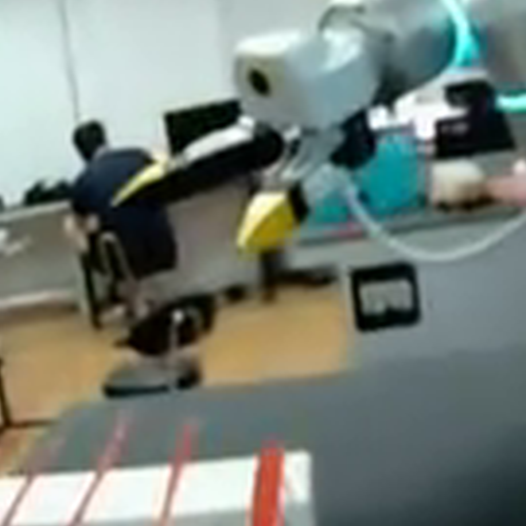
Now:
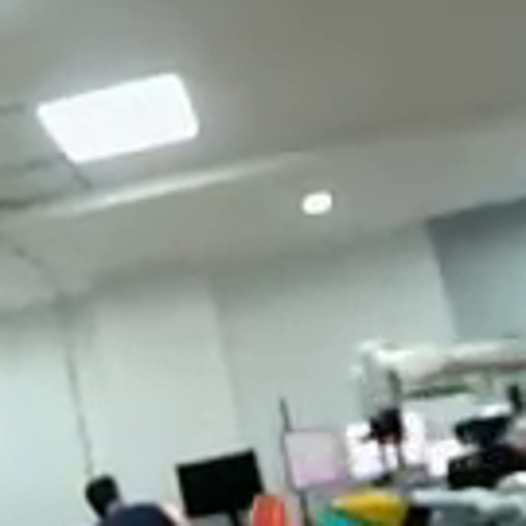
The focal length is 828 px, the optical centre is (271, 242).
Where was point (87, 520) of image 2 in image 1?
[74, 166]
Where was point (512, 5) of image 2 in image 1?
out of view
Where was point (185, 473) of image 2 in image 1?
[172, 120]
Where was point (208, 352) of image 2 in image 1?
out of view
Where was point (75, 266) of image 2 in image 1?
out of view
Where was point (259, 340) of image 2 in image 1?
out of view
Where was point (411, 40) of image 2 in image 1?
out of view
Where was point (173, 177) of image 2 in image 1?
out of view
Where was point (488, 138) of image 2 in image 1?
out of view
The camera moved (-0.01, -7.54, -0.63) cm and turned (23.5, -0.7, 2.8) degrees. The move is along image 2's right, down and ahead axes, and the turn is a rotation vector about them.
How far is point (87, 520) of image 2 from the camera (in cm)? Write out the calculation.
Match in image 1: (74, 166)
Lens distortion: too large to triangulate
Depth: about 477.0 cm
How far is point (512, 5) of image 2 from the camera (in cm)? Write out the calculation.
Match in image 1: out of view, so can't triangulate
Depth: about 320.1 cm
